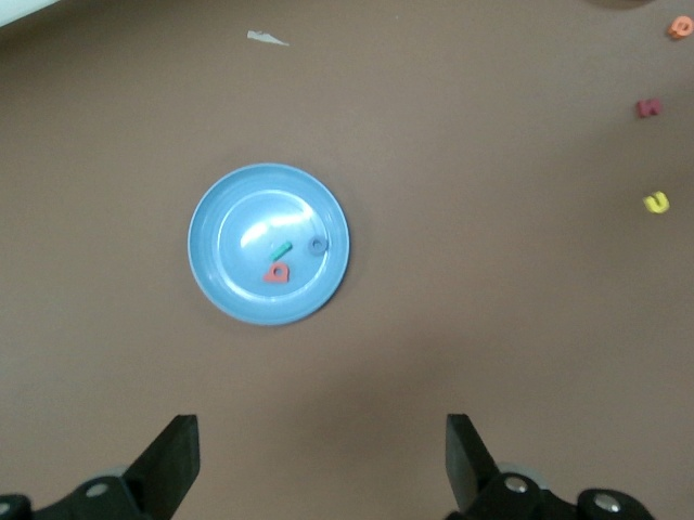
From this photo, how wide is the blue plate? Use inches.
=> 7.8 in
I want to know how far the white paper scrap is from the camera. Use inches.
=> 21.1 in
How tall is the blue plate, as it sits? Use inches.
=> 0.7 in
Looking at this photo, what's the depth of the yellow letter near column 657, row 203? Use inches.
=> 21.6 in
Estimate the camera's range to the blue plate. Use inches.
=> 21.2 in
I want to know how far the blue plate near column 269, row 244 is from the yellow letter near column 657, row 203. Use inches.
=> 20.2 in
